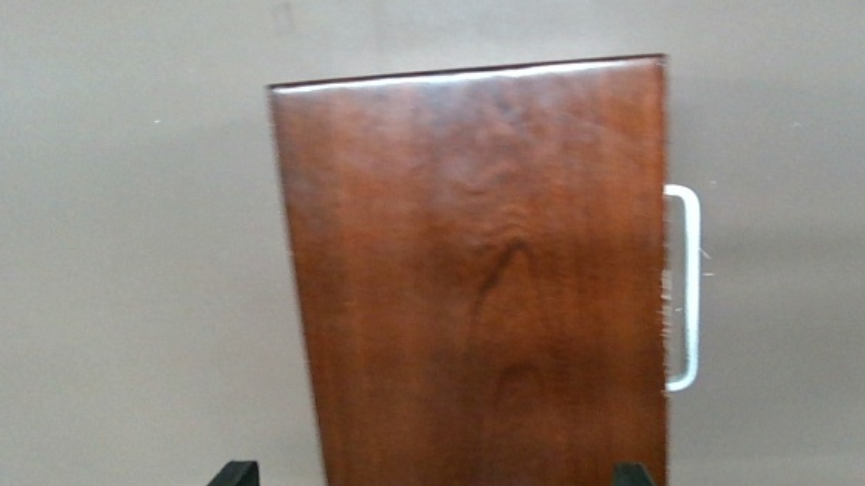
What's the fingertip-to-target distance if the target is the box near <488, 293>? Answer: About 9.9 inches.
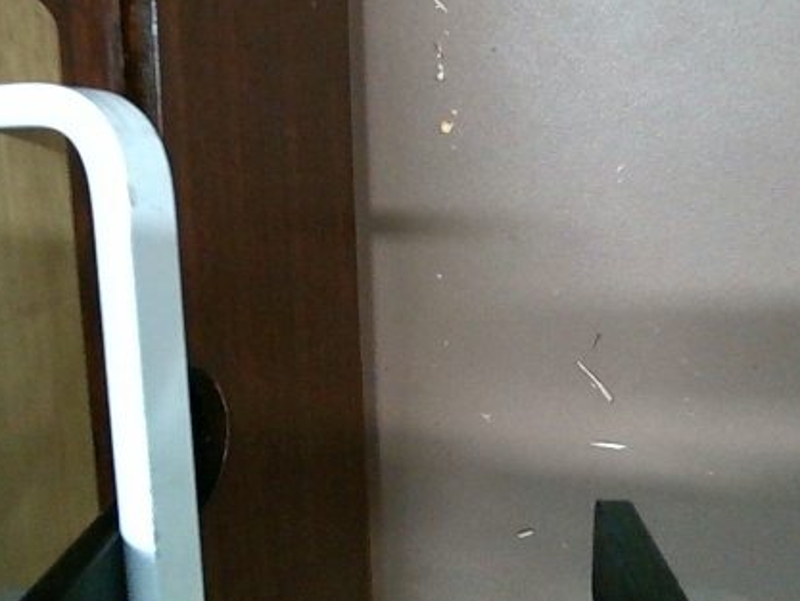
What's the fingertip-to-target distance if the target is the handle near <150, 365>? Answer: About 2.6 inches.
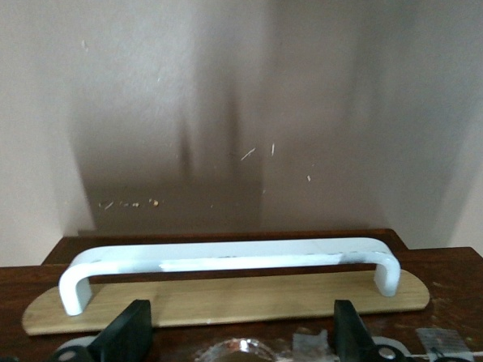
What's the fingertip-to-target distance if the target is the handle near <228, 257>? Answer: About 1.1 inches.
